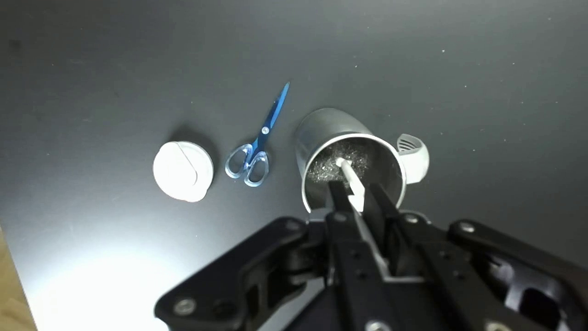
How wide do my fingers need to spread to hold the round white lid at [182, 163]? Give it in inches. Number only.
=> 3.5
